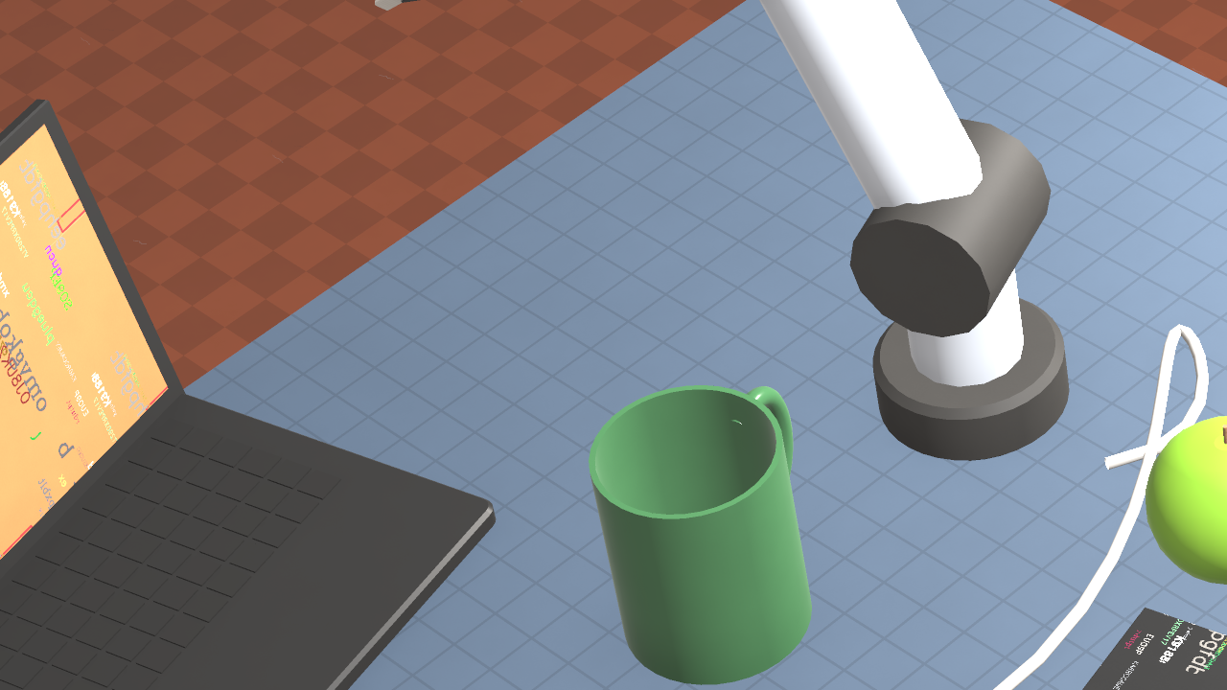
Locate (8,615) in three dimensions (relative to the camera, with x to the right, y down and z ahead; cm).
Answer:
(-29.8, 13.3, 220.2)

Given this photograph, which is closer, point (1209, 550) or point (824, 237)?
point (1209, 550)

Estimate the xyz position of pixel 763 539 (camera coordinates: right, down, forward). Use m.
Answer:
(0.069, 0.090, 2.063)

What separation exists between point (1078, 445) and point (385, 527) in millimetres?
343

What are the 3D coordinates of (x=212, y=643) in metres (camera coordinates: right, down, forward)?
(-0.194, 0.145, 2.164)

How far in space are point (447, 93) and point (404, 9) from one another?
0.443 ft

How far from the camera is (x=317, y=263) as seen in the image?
3.66m

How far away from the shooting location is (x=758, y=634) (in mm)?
2094

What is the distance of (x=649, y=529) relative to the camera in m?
2.05

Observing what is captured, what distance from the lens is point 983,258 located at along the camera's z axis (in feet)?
6.92

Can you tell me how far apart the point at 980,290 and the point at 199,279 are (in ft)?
5.36

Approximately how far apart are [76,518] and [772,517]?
1.277 ft

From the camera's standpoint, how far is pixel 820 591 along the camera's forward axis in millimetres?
2144

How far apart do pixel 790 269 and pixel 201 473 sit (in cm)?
32.5

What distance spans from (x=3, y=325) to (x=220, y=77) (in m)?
1.68

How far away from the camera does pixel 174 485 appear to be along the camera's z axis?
2.25m

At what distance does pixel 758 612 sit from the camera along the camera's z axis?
2.09 metres

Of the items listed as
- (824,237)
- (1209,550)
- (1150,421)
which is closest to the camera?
(1209,550)

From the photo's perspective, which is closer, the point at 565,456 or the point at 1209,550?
the point at 1209,550

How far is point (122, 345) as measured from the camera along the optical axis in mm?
2270

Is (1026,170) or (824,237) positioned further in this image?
(824,237)

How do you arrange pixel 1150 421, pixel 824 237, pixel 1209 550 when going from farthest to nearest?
pixel 824 237 > pixel 1150 421 > pixel 1209 550

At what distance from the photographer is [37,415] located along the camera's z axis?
2.23 meters
